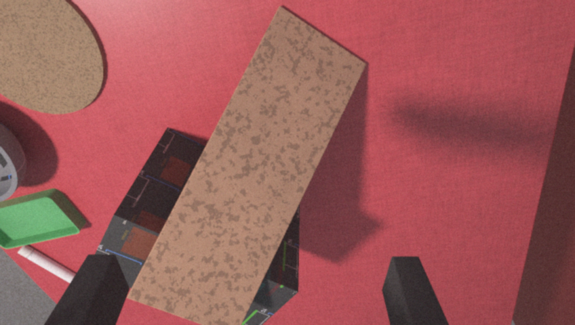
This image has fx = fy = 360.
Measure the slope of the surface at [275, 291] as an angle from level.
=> 0 deg
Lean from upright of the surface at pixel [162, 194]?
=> 0 deg
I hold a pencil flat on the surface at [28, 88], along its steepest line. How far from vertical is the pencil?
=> 90 deg
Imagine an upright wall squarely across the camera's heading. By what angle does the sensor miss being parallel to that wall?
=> 54 deg
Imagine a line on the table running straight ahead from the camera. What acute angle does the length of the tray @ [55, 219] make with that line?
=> 69 deg
